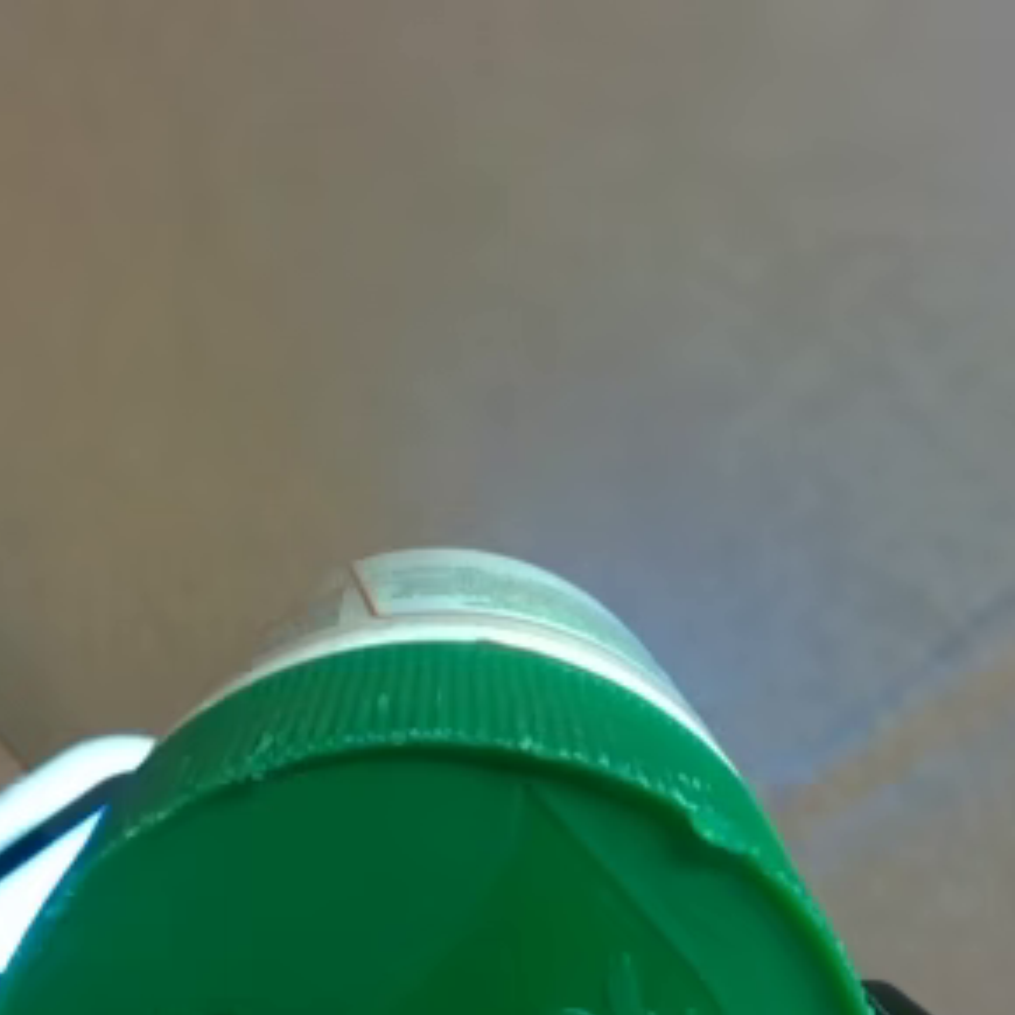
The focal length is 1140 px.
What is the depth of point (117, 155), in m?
0.27
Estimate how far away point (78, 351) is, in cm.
28.7
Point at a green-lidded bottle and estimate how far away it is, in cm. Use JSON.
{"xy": [432, 1013], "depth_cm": 7.1}
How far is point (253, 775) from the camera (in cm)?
6.9
